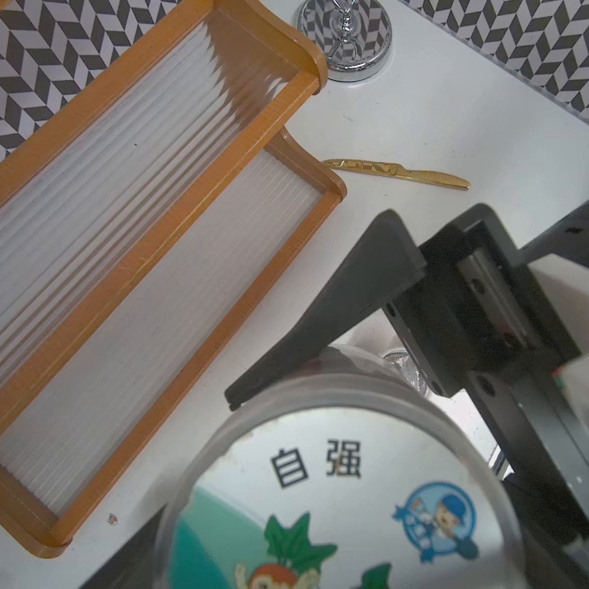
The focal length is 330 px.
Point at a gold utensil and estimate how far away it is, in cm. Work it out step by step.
Position in the image: (379, 168)
Edges: (326, 160), (469, 183)
Span in the image = sqrt((469 - 326)**2 + (183 - 160)**2) = 145 px
Real span ~ 20.3 cm
Distance from the camera = focal length * real span / span in the image = 330 * 20.3 / 145 = 46.2 cm
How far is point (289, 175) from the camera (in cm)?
44.6
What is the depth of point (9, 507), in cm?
32.2
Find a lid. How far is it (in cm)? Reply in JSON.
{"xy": [347, 25], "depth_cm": 48.6}
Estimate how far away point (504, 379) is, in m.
0.10
